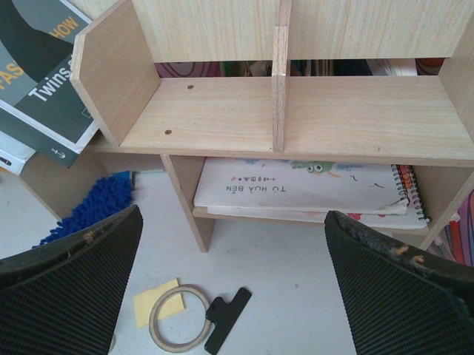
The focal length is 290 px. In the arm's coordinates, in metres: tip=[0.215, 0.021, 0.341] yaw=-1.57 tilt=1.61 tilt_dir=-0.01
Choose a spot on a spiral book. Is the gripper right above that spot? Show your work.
Spiral book: pixel (296, 186)
Where the gripper would land: (247, 285)
Offset right in the image ≈ 0.064 m
Offset up in the image ≈ 0.183 m
Image right, in the arm's axes = (cos(yaw), sin(yaw)) = (cos(-1.57), sin(-1.57)) = (0.001, -1.000)
Image up, in the arm's axes = (-sin(yaw), cos(yaw)) = (1.000, 0.001)
Move = offset right × image right + offset up × image up = 0.064 × (0.001, -1.000) + 0.183 × (1.000, 0.001) = (0.183, -0.064) m
Goal = tip + move = (0.215, 0.021) + (0.183, -0.064) = (0.398, -0.043) m
Distance to move = √(0.183² + (-0.064)²) = 0.194 m
Lined up (within 0.02 m)? 0.194 ≥ 0.02, so no
